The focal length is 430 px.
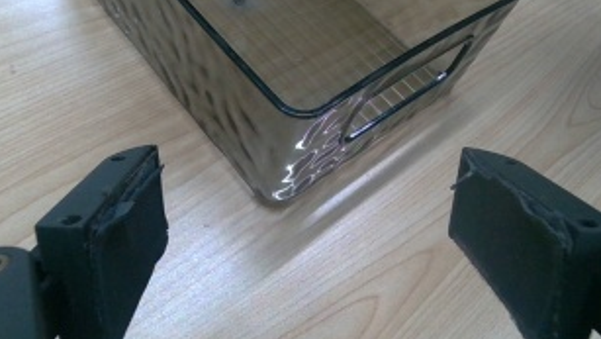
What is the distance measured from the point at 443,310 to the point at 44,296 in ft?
0.584

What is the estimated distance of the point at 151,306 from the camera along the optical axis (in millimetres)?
176

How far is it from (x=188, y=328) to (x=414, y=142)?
157 mm

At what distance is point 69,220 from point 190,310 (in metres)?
0.119

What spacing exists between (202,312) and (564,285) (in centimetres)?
14.3

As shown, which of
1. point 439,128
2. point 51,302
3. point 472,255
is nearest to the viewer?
point 51,302

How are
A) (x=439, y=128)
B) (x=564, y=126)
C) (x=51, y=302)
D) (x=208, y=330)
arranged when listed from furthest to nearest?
(x=564, y=126)
(x=439, y=128)
(x=208, y=330)
(x=51, y=302)

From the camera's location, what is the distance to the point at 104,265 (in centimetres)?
7.3

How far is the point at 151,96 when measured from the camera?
9.05 inches

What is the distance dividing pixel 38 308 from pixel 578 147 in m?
0.299

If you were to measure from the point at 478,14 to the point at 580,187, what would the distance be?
130mm

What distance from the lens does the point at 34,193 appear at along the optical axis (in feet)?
0.626

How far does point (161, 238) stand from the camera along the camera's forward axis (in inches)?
4.12

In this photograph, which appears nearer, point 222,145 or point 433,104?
point 222,145

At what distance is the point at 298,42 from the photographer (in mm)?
269

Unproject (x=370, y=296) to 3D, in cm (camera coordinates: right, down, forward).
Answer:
(3.2, 5.9, 19.7)

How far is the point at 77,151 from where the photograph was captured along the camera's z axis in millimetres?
205

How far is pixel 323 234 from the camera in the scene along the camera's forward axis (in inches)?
8.20

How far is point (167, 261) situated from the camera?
7.36 inches

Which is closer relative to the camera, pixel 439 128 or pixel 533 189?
pixel 533 189

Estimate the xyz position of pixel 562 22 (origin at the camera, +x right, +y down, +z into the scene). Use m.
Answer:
(0.200, -0.112, 0.335)

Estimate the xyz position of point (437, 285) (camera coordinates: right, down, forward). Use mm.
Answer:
(66, 56, 206)

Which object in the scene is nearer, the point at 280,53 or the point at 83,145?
the point at 83,145
